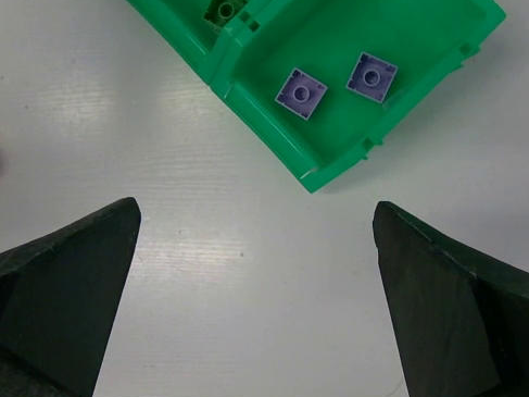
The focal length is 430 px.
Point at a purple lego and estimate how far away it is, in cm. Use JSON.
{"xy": [302, 91], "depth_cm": 34.9}
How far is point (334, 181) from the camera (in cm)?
36.9
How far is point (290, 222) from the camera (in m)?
0.375
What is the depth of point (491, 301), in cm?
6.9
